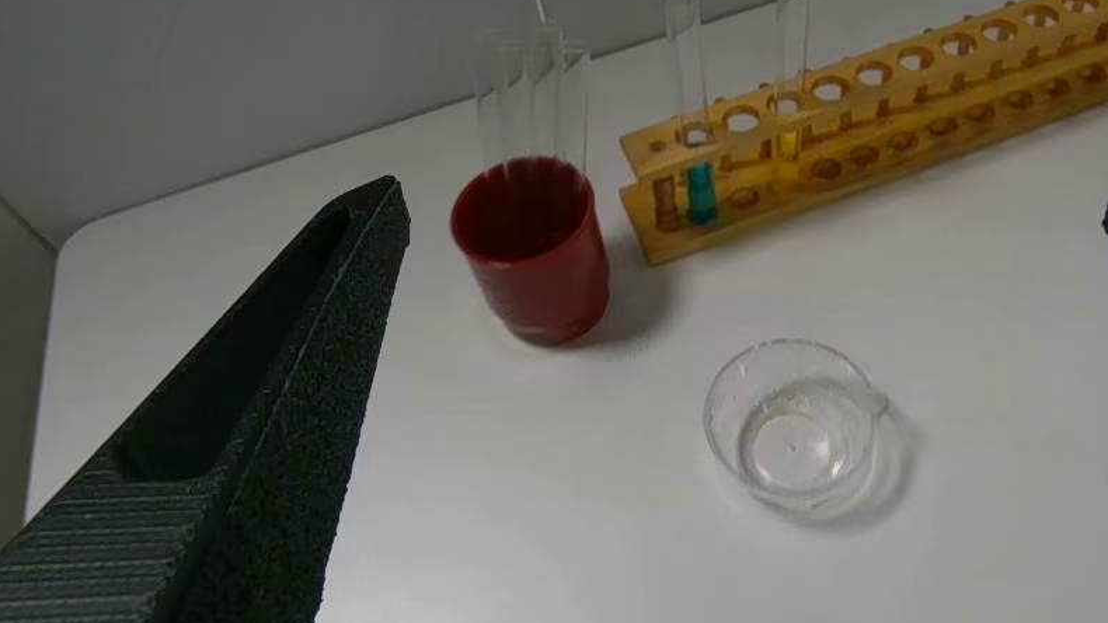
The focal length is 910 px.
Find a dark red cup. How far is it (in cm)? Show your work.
Pixel: (521, 219)
Edges: (500, 167), (582, 333)
Span in the image = sqrt((582 - 500)**2 + (333 - 167)**2) = 185 px
Actual span ~ 10.9 cm
Distance from the camera = focal length * actual span / span in the image = 910 * 10.9 / 185 = 53.6 cm
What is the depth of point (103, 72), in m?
0.600
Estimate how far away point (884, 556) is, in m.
0.444
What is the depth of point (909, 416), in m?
0.488
